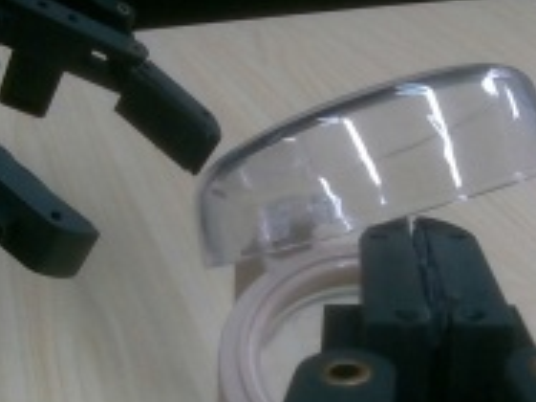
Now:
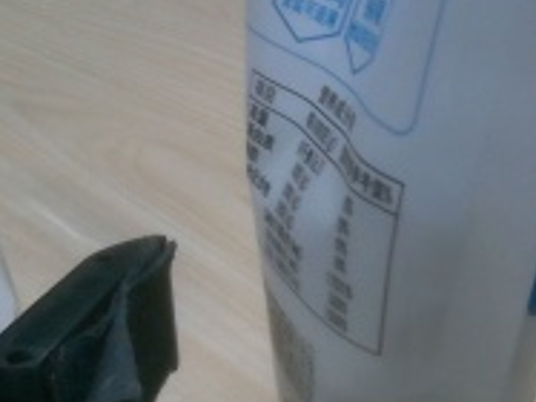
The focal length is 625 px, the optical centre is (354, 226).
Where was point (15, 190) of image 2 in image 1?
hidden
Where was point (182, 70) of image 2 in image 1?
out of view
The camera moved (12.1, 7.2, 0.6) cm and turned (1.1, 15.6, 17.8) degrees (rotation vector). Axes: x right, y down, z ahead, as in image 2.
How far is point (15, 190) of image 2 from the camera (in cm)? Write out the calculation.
Match in image 1: hidden, so can't triangulate
Depth ≈ 26.8 cm
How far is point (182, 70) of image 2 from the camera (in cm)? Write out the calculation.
Match in image 1: out of view, so can't triangulate
Depth ≈ 37.6 cm
